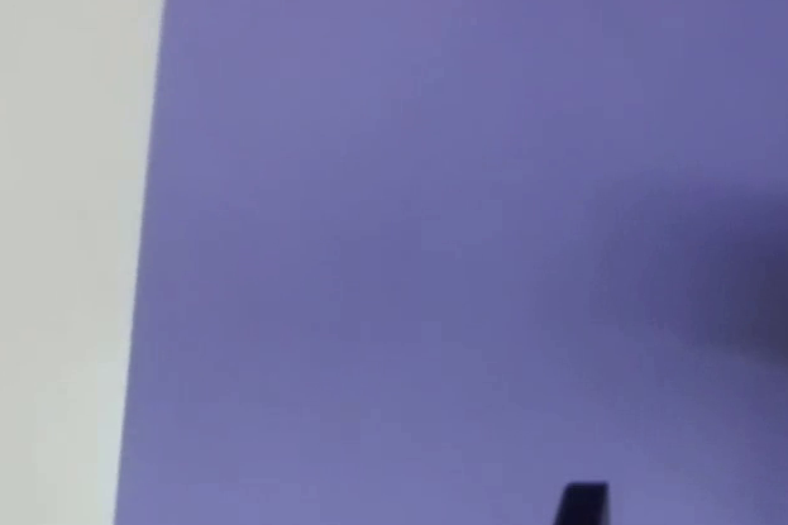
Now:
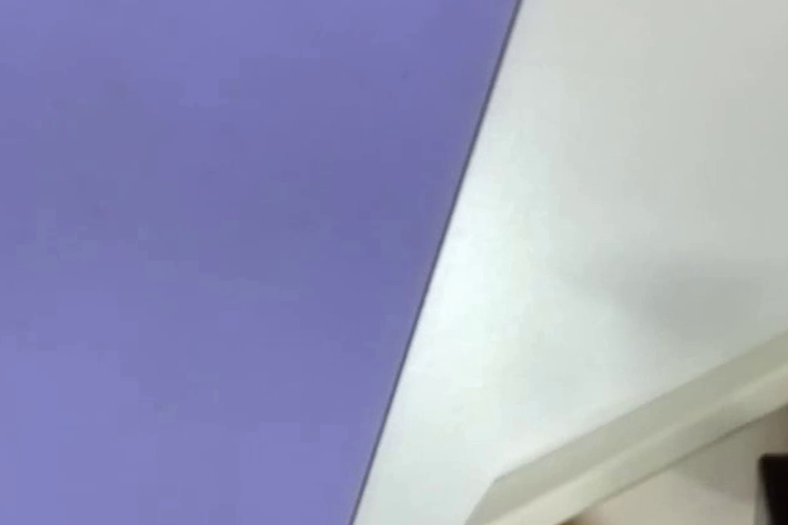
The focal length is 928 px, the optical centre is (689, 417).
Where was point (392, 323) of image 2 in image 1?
out of view
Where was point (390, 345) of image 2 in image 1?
out of view
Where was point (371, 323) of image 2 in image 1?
out of view
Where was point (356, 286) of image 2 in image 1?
out of view
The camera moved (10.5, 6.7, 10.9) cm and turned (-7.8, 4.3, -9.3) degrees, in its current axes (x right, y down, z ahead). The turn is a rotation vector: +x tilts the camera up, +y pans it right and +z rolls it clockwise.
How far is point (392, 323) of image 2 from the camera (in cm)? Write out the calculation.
Same point in image 1: out of view, so can't triangulate
Depth ≈ 18.0 cm
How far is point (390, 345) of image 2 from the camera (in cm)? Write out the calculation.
Same point in image 1: out of view, so can't triangulate
Depth ≈ 18.2 cm
